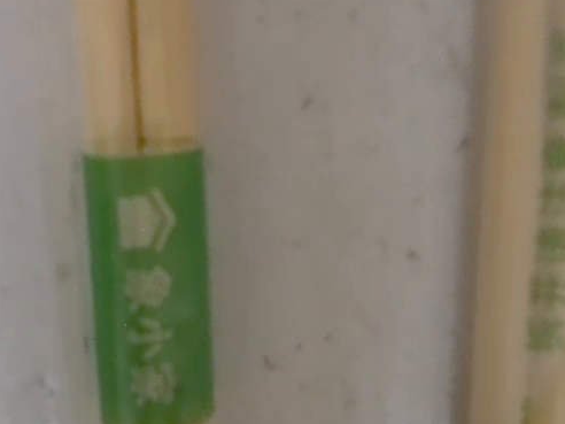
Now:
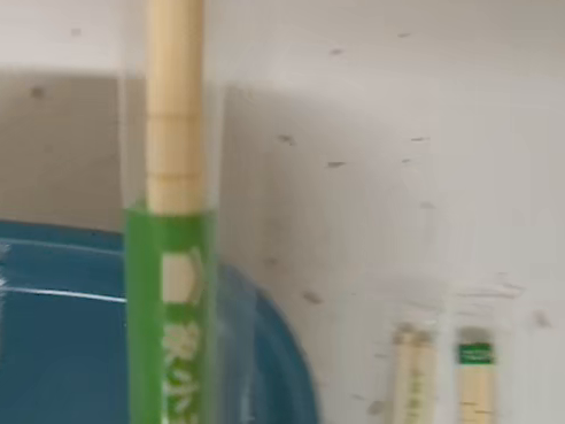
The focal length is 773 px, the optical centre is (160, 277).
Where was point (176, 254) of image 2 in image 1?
moved
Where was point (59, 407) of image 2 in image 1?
out of view
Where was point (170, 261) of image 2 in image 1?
moved
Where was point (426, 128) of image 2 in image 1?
out of view
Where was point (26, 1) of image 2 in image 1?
out of view
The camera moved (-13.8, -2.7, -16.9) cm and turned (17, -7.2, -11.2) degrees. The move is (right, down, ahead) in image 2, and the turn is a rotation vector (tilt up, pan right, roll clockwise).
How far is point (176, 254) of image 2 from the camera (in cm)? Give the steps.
In image 1: it moved, so can't triangulate
Depth ≈ 8.1 cm
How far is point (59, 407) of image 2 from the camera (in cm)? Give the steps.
In image 1: out of view, so can't triangulate
Depth ≈ 26.4 cm
